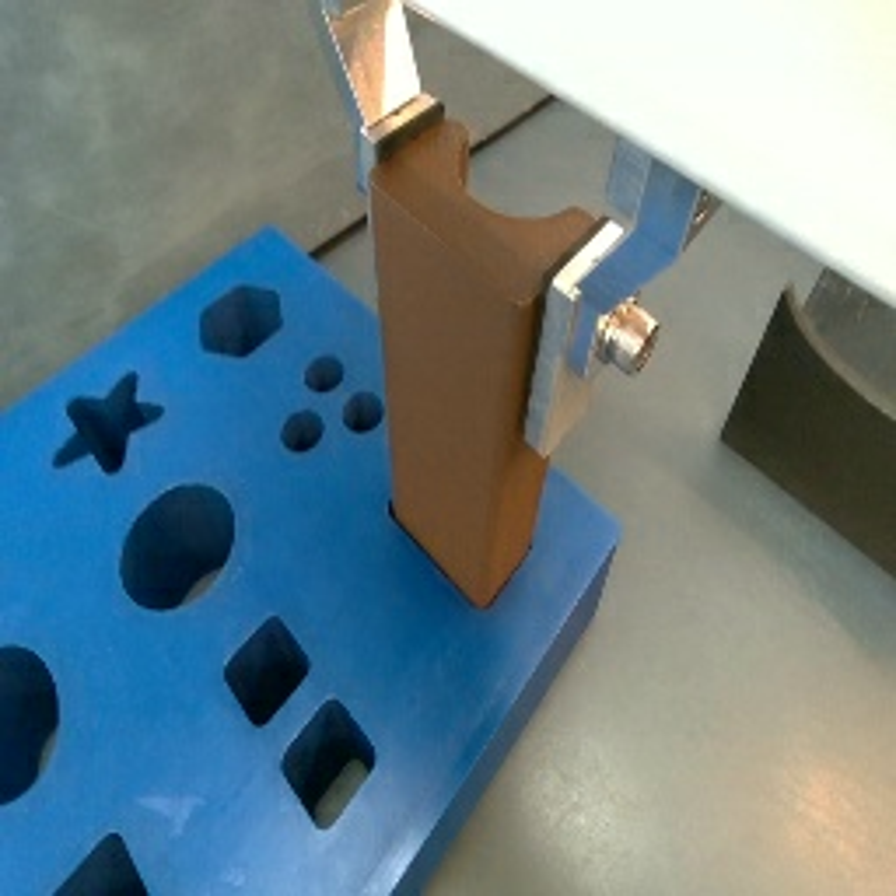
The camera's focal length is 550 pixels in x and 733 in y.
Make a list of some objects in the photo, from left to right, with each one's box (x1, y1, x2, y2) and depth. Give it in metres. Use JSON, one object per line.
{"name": "blue shape sorting board", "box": [0, 231, 616, 896], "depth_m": 0.185}
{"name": "dark curved block", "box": [721, 290, 896, 574], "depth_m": 0.249}

